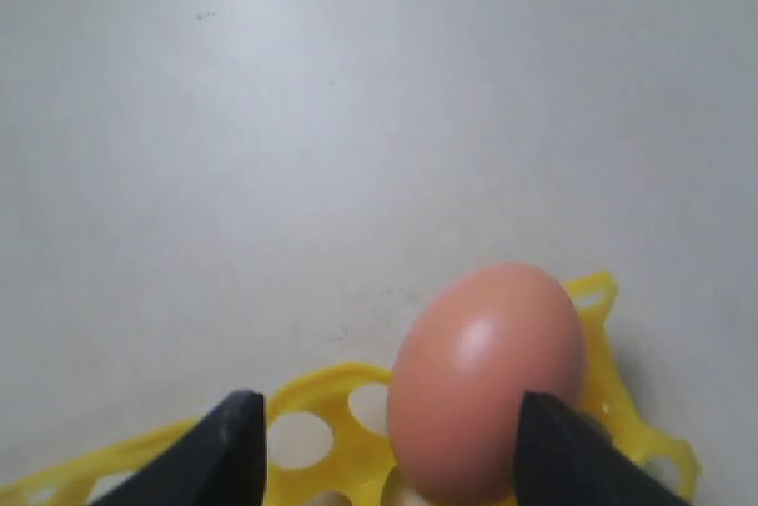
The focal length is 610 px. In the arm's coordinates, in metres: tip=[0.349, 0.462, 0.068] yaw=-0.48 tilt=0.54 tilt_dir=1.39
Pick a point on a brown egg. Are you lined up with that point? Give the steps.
Brown egg: at (497, 337)
Going straight down, the gripper lands at: (404, 429)
Error right in the picture ≈ 0.020 m
Error up in the picture ≈ 0.020 m
Picture right, in the arm's axes = (cos(yaw), sin(yaw)) = (cos(-0.48), sin(-0.48)) = (0.887, -0.462)
Picture up, in the arm's axes = (-sin(yaw), cos(yaw)) = (0.462, 0.887)
Move = error right · picture right + error up · picture up = 0.020 · (0.887, -0.462) + 0.020 · (0.462, 0.887) = (0.027, 0.009) m
Goal = tip + move = (0.349, 0.462) + (0.027, 0.009) = (0.376, 0.471) m
Distance to move = √(0.027² + 0.009²) = 0.028 m
Lined up (within 0.02 m)? 0.028 ≥ 0.02, so no
